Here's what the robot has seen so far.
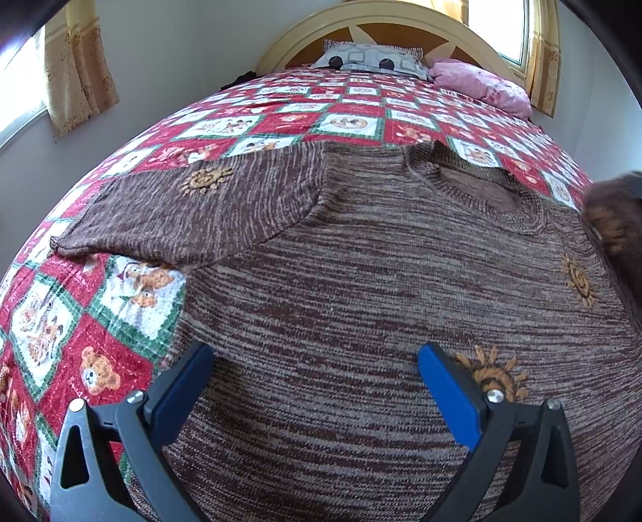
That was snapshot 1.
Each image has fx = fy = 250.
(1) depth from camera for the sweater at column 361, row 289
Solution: Approximately 5.0in
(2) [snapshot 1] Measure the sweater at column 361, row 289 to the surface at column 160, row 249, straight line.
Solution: Approximately 5.2in
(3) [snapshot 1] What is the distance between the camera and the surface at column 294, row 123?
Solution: Approximately 11.8in
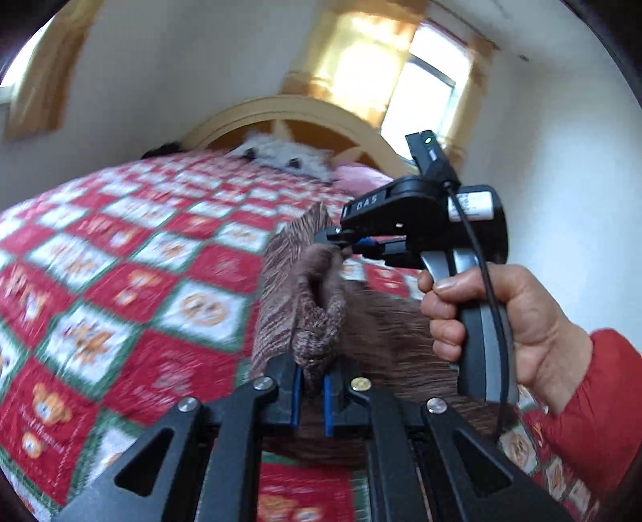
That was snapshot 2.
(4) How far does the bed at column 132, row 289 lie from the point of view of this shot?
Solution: Approximately 8.5in
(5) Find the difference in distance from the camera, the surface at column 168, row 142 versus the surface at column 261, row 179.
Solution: Approximately 18.3in
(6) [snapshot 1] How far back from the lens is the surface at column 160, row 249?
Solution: Approximately 5.6in
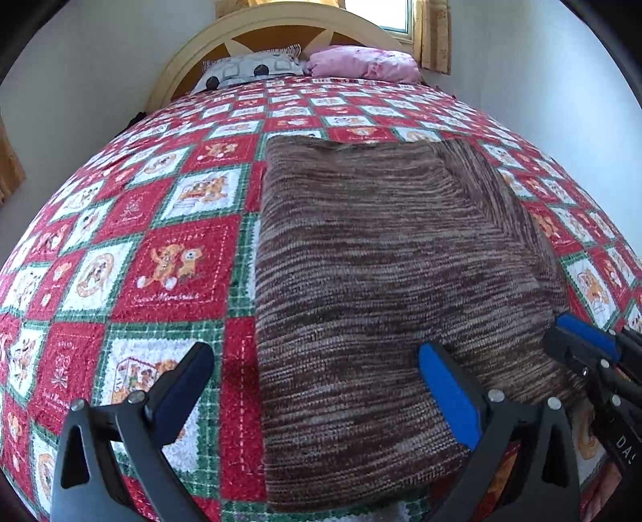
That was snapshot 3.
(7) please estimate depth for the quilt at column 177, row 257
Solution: Approximately 6.1in
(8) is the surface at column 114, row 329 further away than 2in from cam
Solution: Yes
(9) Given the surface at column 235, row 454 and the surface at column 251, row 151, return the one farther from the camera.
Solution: The surface at column 251, row 151
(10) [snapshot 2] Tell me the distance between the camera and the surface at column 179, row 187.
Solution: Approximately 21.1in
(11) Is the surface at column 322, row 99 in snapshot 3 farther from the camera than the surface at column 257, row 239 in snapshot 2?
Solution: Yes
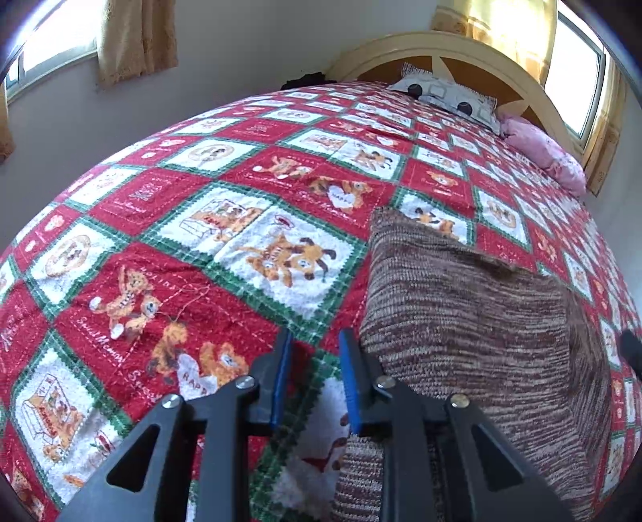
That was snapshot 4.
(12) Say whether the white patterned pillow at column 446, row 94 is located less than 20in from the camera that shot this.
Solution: No
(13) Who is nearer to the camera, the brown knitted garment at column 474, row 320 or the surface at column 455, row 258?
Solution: The brown knitted garment at column 474, row 320
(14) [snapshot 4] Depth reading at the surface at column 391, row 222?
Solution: Approximately 5.7in
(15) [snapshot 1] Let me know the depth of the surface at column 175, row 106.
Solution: Approximately 44.4in
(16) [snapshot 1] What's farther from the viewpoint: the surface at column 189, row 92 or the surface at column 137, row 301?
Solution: The surface at column 189, row 92
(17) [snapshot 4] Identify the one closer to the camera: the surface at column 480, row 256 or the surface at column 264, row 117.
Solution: The surface at column 480, row 256
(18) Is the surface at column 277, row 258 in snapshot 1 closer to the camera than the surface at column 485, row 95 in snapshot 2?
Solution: Yes
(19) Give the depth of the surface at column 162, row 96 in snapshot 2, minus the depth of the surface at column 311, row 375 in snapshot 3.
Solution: 44.3in
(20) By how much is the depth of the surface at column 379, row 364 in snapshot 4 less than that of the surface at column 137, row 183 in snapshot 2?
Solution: 15.2in
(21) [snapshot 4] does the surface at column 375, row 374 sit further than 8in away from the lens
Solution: No
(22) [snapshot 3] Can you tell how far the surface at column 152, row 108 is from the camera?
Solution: Approximately 43.7in
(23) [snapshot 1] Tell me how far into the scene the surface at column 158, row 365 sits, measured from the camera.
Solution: Approximately 4.0in
